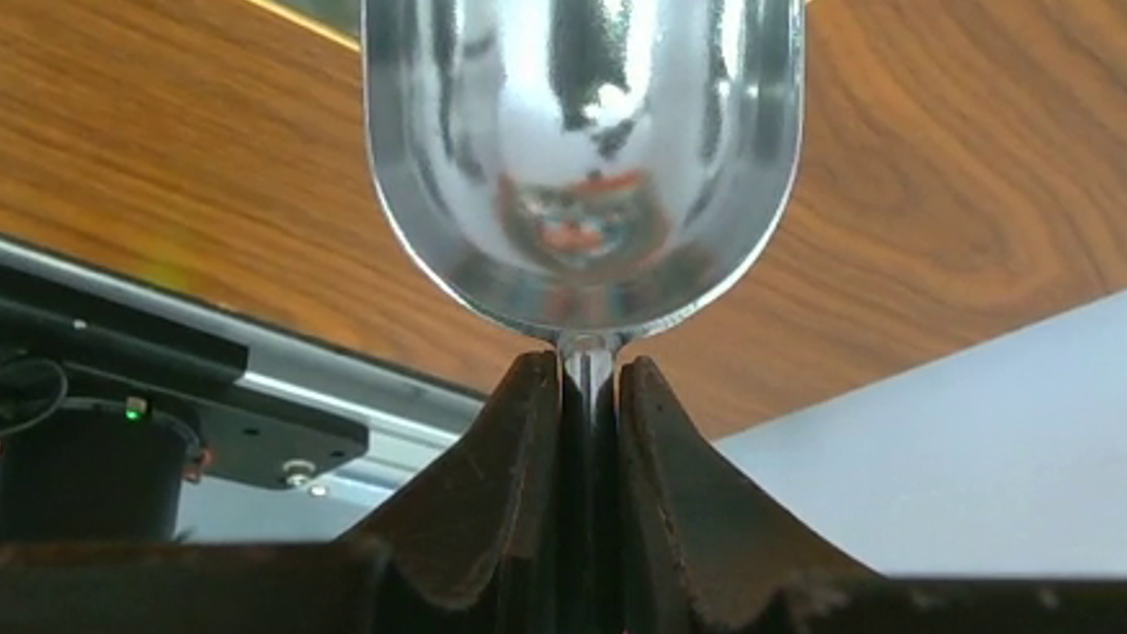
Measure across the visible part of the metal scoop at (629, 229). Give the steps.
Real span: about 5.0 cm
Edge pixels: (395, 229), (772, 229)
Span in the image = 772 - 395 = 377 px
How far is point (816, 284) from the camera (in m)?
0.350
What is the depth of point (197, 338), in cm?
36.6
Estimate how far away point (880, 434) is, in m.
0.469
